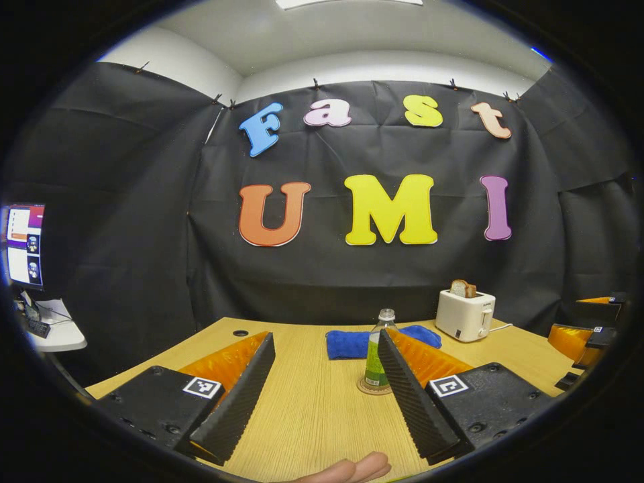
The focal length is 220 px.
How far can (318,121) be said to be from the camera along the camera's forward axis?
31.55 inches

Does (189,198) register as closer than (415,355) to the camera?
No

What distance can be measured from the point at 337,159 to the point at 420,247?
1.562 ft

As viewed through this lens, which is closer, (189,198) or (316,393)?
(316,393)

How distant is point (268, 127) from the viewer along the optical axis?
84.9cm

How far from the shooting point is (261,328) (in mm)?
642

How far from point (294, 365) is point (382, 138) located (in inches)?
35.63

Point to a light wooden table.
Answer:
(312,408)

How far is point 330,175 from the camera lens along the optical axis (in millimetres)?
763

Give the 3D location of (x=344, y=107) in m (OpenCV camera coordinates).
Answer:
(0.099, -0.690, 0.793)

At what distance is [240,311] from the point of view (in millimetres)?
762

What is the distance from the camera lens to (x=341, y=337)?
523 millimetres

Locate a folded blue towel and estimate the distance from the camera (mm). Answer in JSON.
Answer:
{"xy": [349, 343], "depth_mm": 492}

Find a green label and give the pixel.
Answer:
(373, 362)

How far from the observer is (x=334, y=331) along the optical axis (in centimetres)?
58.2

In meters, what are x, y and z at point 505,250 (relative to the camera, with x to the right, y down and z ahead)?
(0.720, 0.036, 0.613)

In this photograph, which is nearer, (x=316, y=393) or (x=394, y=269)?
(x=316, y=393)

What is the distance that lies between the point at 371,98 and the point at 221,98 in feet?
2.72

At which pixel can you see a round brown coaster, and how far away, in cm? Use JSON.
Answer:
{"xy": [369, 389], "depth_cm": 29.0}

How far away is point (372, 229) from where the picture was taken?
27.88 inches

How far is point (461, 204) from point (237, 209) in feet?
2.83
